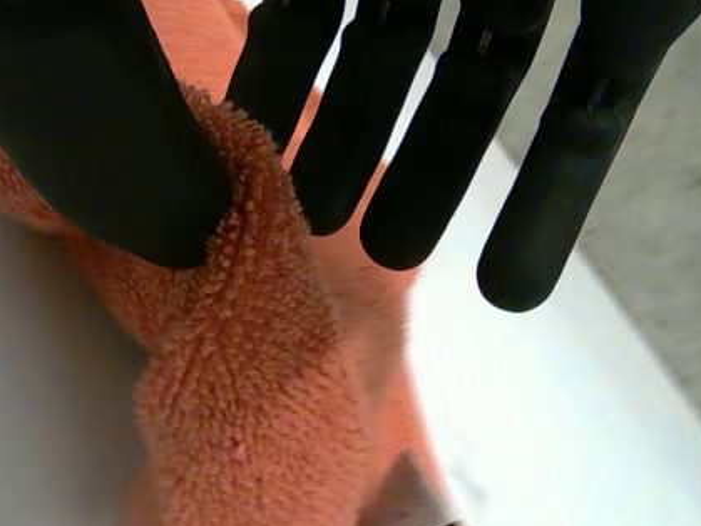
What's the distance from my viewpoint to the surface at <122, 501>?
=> 5.3 inches
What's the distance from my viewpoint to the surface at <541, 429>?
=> 11.6 inches
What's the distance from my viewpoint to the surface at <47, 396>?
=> 5.3 inches
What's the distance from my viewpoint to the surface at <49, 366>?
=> 5.5 inches
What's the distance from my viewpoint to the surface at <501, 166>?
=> 21.3 inches
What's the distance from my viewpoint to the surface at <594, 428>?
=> 13.5 inches
